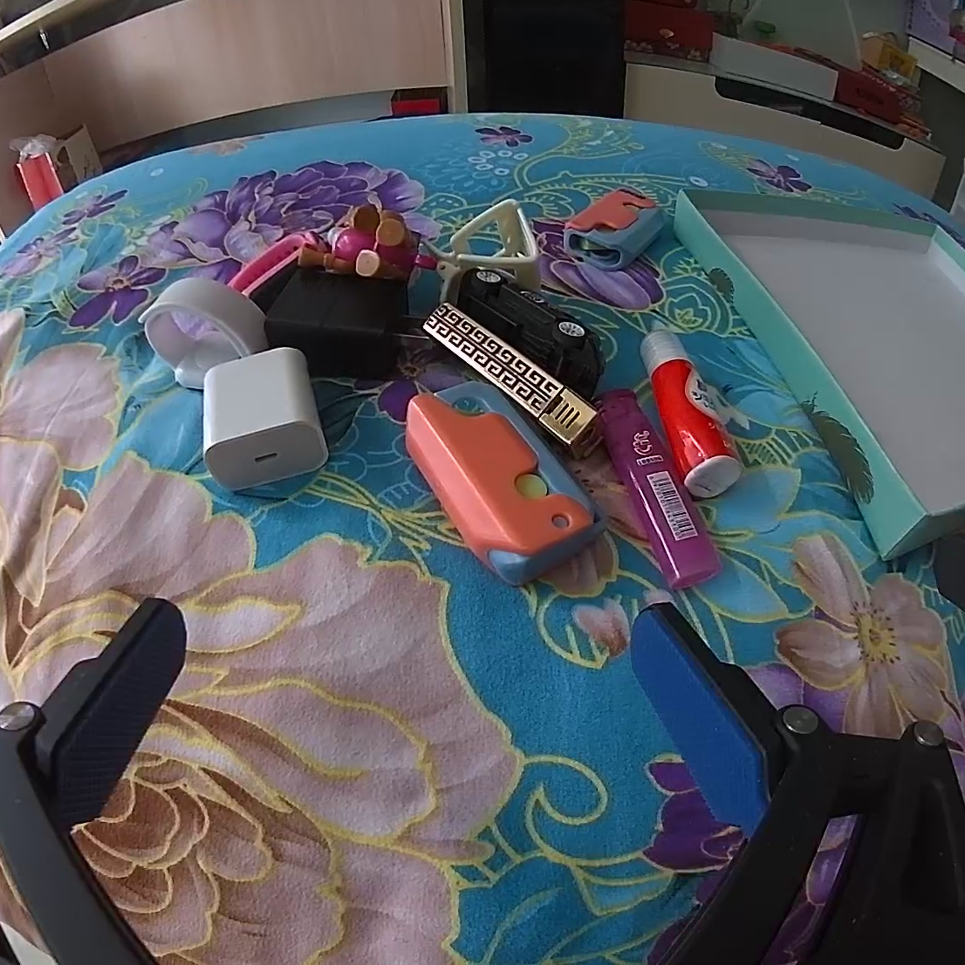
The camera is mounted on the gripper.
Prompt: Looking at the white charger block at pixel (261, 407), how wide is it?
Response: 40 mm

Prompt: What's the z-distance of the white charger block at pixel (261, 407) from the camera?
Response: 180 mm

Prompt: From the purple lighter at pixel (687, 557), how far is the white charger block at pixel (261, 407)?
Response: 148 mm

